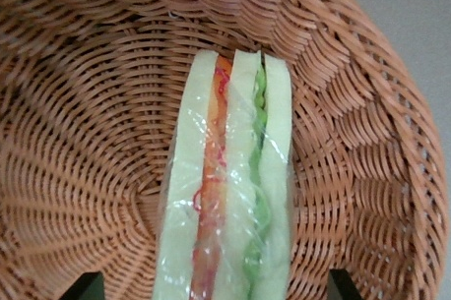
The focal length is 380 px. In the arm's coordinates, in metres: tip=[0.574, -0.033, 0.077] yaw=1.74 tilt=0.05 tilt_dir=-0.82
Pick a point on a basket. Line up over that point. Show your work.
Basket: pixel (83, 15)
Where the gripper would land: (240, 277)
Error right in the image ≈ -0.084 m
Error up in the image ≈ 0.118 m
Image right, in the arm's axes = (cos(yaw), sin(yaw)) = (cos(1.74), sin(1.74)) = (-0.168, 0.986)
Image up, in the arm's axes = (-sin(yaw), cos(yaw)) = (-0.986, -0.168)
Move = error right * image right + error up * image up = -0.084 * (-0.168, 0.986) + 0.118 * (-0.986, -0.168) = (-0.102, -0.103) m
Target = tip + move = (0.574, -0.033) + (-0.102, -0.103) = (0.472, -0.136) m
Distance to move = sqrt((-0.102)^2 + (-0.103)^2) = 0.145 m
Lined up already (within 0.02 m)? 0.145 >= 0.02, so no
